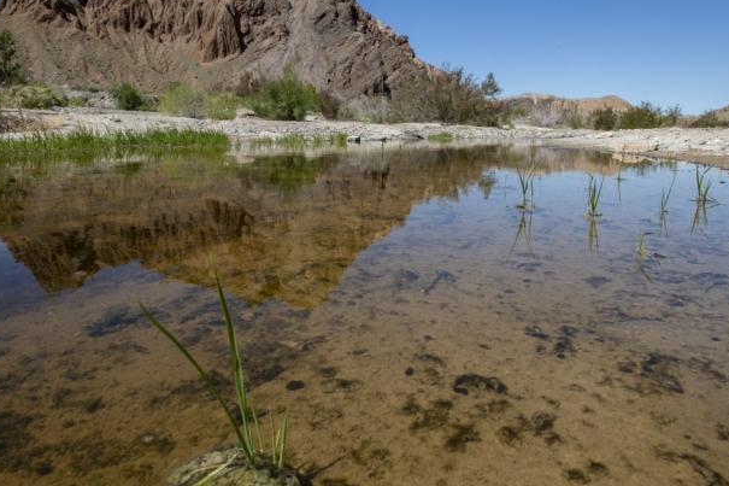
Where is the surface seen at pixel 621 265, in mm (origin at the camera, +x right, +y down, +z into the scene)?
(1290, 100, 2431)

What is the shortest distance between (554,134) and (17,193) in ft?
70.2

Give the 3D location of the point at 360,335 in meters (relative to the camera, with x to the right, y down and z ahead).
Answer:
(-0.01, 0.31, 1.69)

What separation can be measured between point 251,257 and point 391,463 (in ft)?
5.42

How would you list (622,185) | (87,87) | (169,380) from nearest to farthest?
(169,380) < (622,185) < (87,87)

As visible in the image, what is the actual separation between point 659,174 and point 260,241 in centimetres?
621

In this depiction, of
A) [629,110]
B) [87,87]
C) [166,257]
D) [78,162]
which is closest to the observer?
[166,257]

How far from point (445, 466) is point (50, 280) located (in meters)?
1.95

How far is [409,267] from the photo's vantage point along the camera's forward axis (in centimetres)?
241

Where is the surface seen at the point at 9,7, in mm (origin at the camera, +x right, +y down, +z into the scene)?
(-49906, -33005, 60891)

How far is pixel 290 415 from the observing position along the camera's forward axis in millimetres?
1274

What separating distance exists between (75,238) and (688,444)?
3.02m

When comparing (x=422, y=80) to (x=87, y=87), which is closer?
(x=422, y=80)

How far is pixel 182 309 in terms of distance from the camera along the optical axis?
1870 millimetres

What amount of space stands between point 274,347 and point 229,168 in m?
5.72

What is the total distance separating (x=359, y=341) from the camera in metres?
1.65

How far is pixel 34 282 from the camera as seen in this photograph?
2.11m

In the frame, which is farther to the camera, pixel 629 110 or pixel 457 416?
pixel 629 110

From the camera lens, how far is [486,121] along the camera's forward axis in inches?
909

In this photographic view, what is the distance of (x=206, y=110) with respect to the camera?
18.6 meters

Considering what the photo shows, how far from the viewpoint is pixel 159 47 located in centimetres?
6170

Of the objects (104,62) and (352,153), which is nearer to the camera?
(352,153)

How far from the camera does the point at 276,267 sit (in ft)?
7.88
